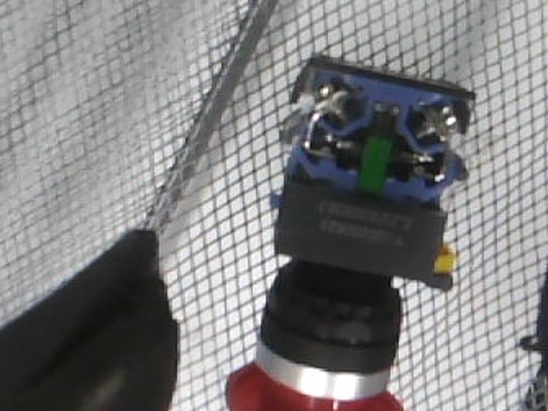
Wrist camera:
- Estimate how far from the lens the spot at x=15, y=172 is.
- 27.6 centimetres
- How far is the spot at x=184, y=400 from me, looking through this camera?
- 28.9 centimetres
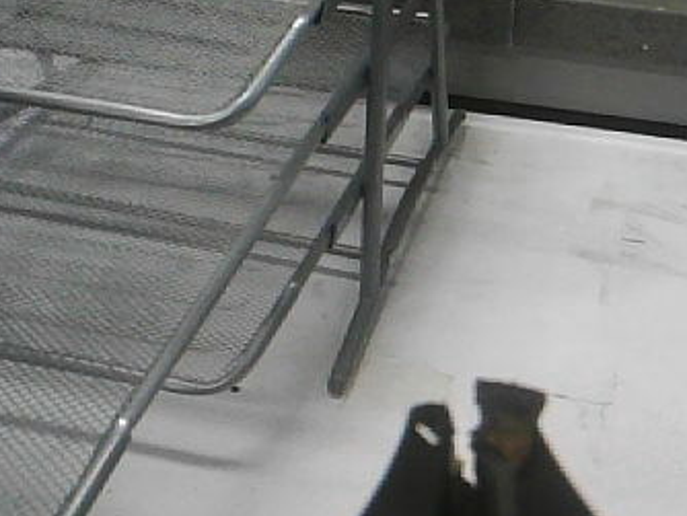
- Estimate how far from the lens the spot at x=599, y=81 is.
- 68.1 centimetres
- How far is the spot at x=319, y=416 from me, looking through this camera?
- 48.3 centimetres
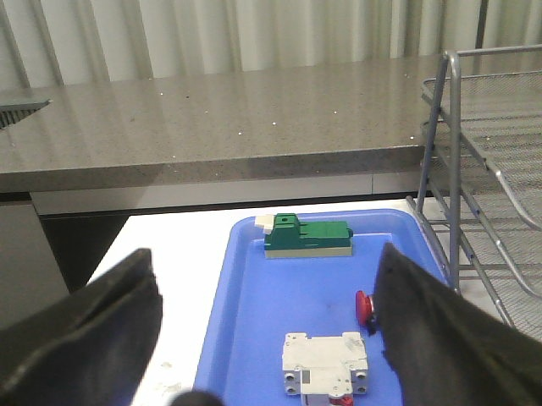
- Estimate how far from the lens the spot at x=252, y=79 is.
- 113.9 centimetres
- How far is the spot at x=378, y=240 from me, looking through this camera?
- 58.9 centimetres
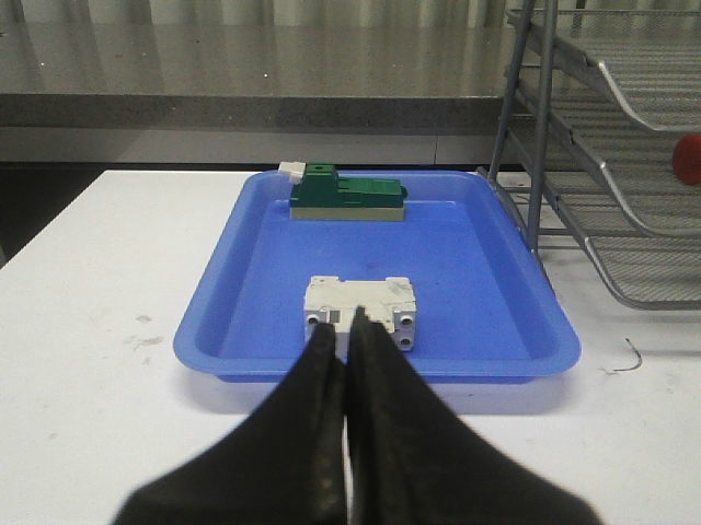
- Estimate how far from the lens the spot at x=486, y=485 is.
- 6.3 centimetres
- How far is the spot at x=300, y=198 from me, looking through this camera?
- 55.1 centimetres
